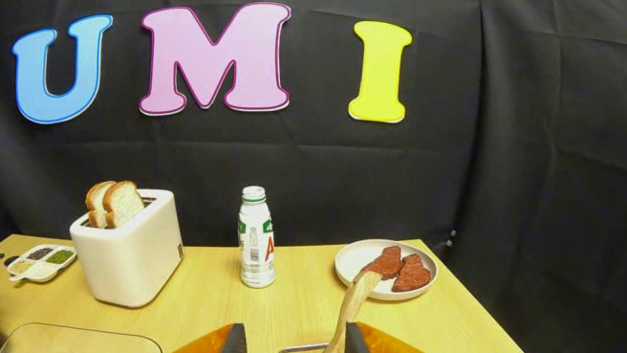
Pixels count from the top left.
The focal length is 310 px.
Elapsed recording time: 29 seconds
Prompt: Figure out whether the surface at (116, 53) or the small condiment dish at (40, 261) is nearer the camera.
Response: the small condiment dish at (40, 261)

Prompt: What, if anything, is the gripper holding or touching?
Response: A light wooden utensil

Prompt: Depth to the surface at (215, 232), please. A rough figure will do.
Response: 75 centimetres

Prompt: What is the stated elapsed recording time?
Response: The stated elapsed recording time is 29 seconds.

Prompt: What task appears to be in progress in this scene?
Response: Handling food with a utensil

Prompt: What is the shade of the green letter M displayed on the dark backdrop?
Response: The letter M on the backdrop is pink rather than green.

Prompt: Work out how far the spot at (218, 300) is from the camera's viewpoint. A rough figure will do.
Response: 47 centimetres

